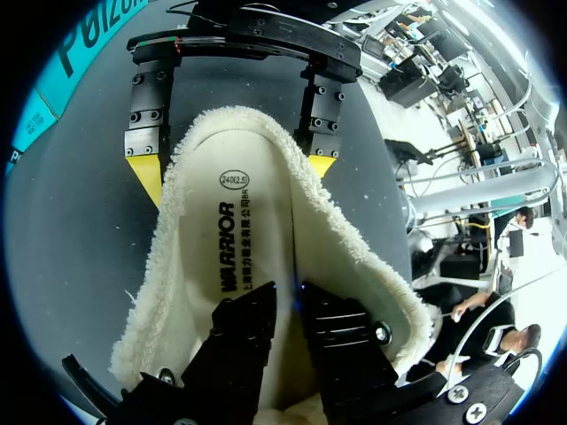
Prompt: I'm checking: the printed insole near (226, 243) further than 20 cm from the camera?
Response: No

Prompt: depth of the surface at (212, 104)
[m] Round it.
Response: 0.13 m

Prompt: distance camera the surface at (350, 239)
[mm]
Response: 78 mm

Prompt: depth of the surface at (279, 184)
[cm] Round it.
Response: 11 cm

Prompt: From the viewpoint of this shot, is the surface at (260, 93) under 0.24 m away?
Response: Yes

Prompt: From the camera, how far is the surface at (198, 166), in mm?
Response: 92 mm

